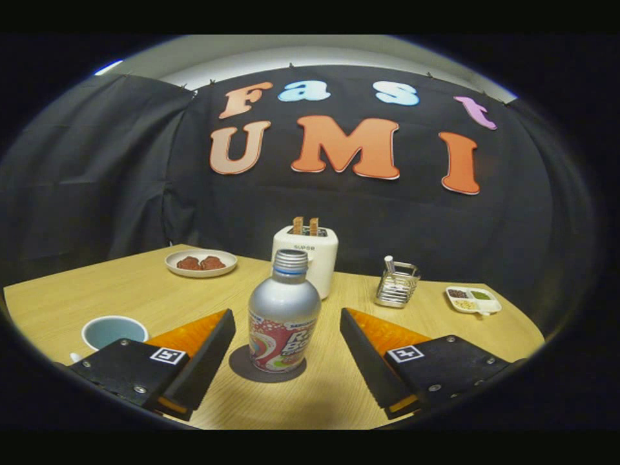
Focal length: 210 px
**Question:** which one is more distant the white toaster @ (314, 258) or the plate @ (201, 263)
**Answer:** plate

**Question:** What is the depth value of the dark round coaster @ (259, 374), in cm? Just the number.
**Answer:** 21.5

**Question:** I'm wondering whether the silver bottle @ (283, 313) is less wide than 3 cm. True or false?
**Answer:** False

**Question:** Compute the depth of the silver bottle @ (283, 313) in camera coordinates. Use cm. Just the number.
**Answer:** 17.5

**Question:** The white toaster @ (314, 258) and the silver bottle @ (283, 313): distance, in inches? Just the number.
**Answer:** 9.7

